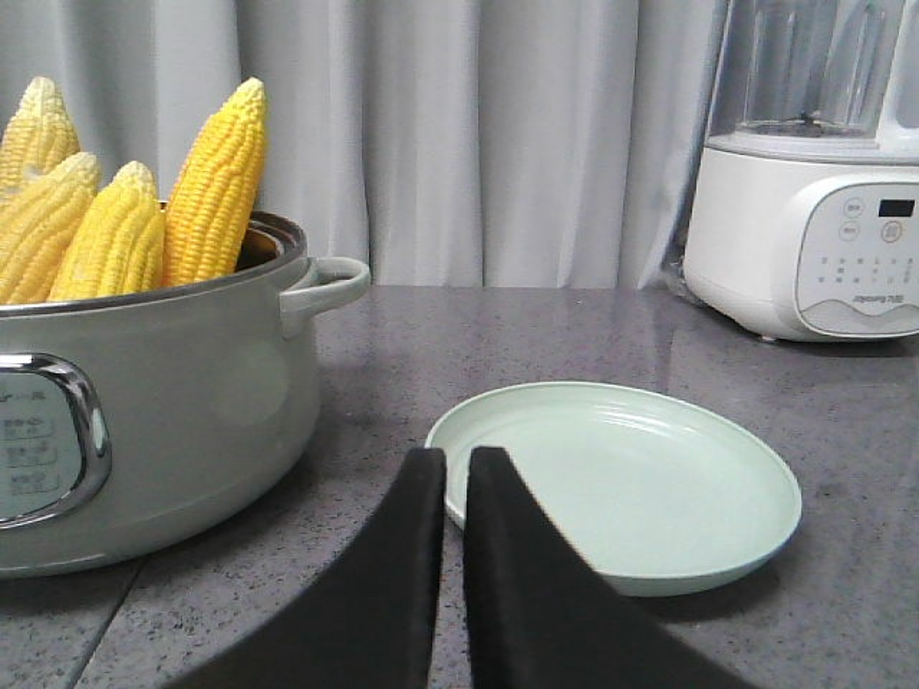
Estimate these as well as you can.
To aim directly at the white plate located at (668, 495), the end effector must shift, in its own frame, down.
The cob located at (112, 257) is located 304 mm from the end effector's fingertips.
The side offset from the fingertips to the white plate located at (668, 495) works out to 118 mm right.
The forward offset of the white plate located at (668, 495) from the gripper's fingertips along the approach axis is 236 mm.
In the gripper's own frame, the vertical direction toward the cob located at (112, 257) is down.
